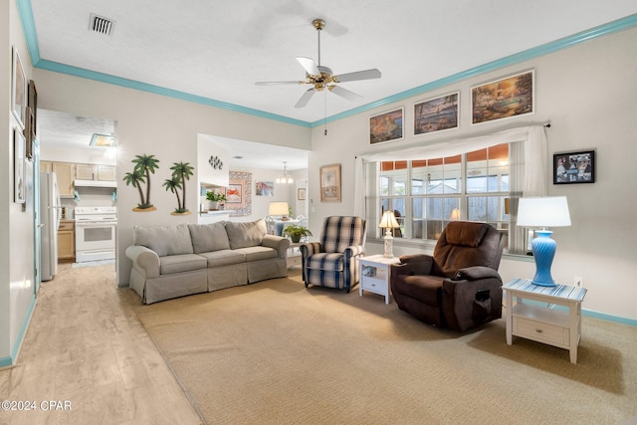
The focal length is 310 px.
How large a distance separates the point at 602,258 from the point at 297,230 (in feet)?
12.7

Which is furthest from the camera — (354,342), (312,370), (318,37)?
(318,37)

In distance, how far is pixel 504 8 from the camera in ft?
8.85

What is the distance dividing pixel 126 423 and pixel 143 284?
7.33 feet

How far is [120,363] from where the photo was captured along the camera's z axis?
2.25 meters

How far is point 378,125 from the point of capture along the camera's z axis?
514 centimetres

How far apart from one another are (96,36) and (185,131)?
68.8 inches

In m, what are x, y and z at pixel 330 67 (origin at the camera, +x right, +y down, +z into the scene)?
(0.15, -1.80, 3.80)

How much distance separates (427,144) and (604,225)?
2.22 meters

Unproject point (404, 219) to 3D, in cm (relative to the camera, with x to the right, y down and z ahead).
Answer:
(137, 11, 489)

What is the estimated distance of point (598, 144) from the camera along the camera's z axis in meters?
3.05

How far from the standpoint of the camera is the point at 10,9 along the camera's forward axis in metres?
2.22

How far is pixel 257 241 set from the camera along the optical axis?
197 inches

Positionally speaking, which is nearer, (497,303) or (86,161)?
(497,303)

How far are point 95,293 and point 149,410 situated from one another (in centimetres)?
304

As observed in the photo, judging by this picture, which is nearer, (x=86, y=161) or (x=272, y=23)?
(x=272, y=23)

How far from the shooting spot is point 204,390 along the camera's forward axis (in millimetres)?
1920

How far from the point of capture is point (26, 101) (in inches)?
116

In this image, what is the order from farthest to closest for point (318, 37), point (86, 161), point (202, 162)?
point (86, 161)
point (202, 162)
point (318, 37)

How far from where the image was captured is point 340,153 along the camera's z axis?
5.83 m

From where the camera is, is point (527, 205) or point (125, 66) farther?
point (125, 66)

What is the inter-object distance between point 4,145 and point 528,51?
4.93 meters

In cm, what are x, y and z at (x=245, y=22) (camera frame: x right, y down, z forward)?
(-69, -180, 290)
